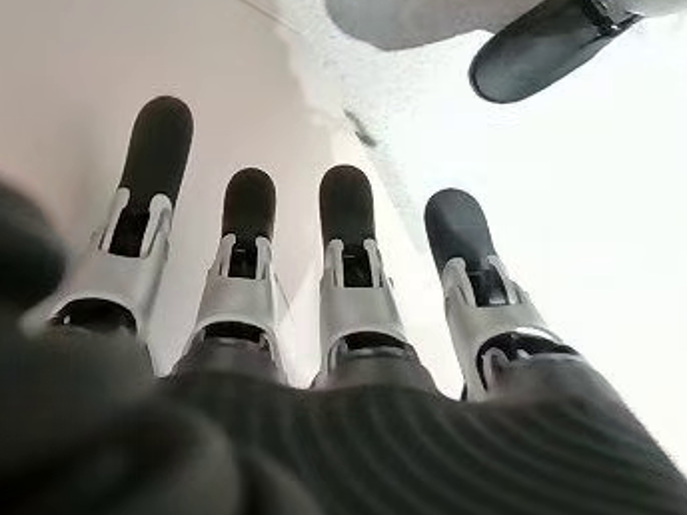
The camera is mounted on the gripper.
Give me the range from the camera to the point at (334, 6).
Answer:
53.0 centimeters
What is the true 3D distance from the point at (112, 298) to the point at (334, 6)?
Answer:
50.0 centimeters
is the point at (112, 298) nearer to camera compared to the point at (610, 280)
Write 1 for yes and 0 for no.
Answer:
1
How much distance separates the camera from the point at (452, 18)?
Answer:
52.7 centimeters
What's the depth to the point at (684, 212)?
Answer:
54.6 centimeters
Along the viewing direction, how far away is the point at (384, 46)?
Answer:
53.6 centimeters
